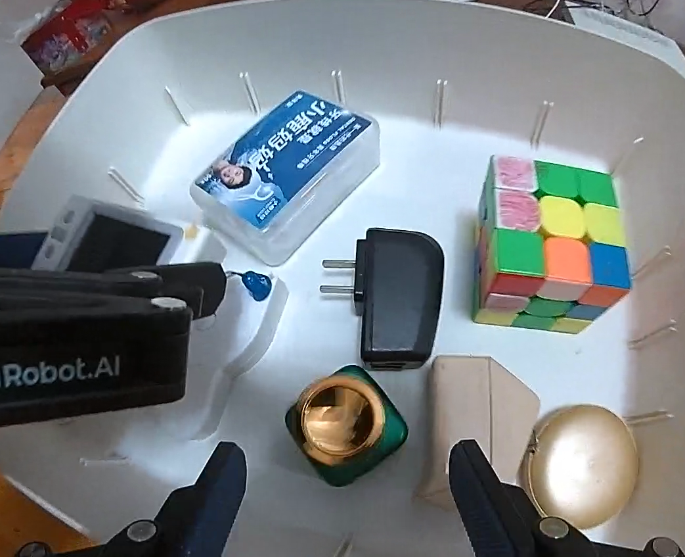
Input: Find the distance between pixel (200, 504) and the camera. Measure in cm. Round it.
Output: 8 cm
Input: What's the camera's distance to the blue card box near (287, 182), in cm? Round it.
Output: 18 cm
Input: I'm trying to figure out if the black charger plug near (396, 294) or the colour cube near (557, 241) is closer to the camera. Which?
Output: the colour cube
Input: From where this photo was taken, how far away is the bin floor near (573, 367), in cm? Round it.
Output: 16 cm
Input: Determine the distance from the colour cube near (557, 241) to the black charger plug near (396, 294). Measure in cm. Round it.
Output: 6 cm
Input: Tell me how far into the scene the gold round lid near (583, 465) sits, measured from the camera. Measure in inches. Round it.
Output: 5 in
